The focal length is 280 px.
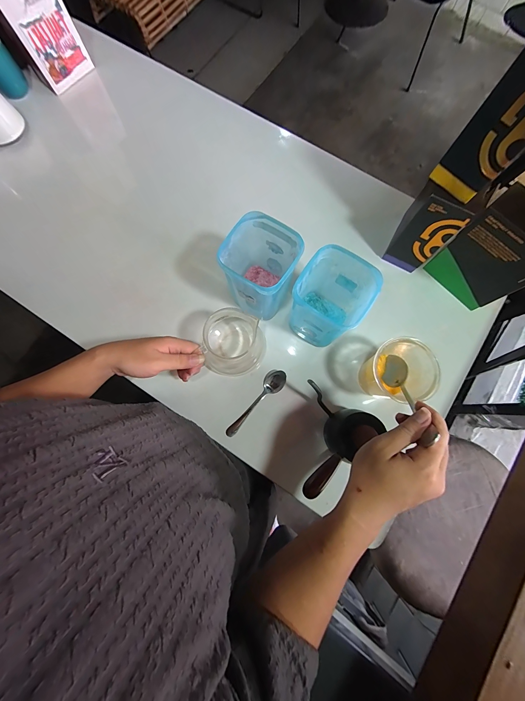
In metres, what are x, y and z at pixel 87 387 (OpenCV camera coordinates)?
(-0.236, 0.050, 0.373)

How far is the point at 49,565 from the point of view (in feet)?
0.498

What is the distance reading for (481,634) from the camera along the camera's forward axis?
0.928ft

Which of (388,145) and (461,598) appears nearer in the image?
(461,598)

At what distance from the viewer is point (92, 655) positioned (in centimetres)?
13.5

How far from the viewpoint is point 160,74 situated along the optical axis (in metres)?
0.661

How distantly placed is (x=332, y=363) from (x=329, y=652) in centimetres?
55.3

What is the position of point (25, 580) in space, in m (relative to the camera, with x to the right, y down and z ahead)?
(-0.121, 0.117, 0.142)

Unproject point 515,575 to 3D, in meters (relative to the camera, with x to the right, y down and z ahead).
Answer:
(0.258, 0.229, 0.282)

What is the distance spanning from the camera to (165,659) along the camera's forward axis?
151 millimetres

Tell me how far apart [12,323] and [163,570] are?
2039 mm

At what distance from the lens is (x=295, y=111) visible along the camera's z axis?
1.804 metres

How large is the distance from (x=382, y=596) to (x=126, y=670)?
1.284 metres

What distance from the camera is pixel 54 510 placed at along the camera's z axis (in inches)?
6.80

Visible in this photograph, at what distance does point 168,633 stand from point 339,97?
2487 mm

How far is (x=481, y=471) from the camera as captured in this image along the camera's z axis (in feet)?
2.019

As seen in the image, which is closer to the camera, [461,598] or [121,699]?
[121,699]

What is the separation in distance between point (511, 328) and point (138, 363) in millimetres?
1712

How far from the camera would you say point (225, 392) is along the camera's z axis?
1.578ft

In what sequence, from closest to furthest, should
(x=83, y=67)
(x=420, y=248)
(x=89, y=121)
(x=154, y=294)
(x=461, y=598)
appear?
(x=461, y=598)
(x=420, y=248)
(x=154, y=294)
(x=83, y=67)
(x=89, y=121)

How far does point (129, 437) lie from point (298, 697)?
0.900 ft

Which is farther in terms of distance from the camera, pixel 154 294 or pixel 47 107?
pixel 47 107

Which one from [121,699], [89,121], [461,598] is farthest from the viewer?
[89,121]
